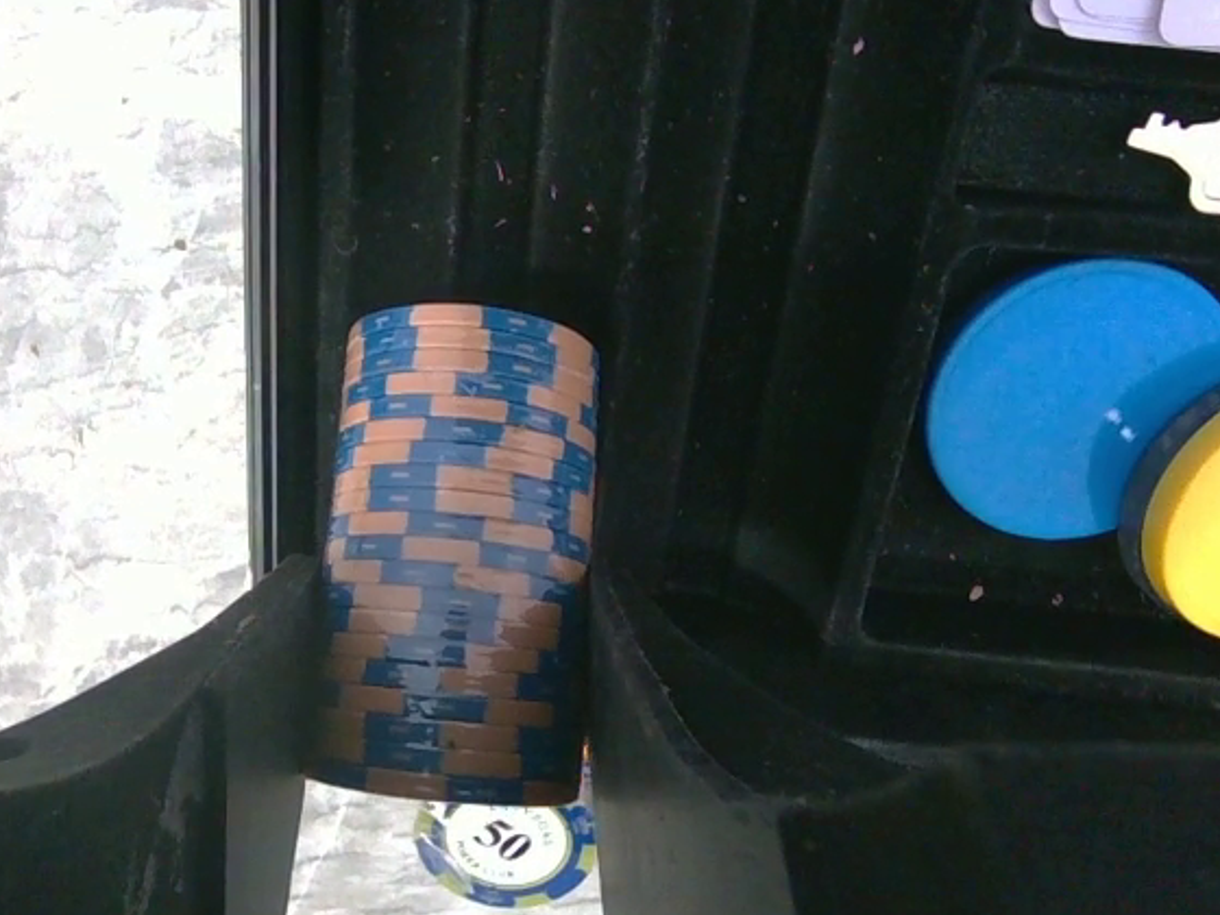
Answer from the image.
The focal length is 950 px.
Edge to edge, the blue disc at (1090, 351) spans 4.9 cm.
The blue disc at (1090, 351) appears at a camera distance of 15.3 cm.
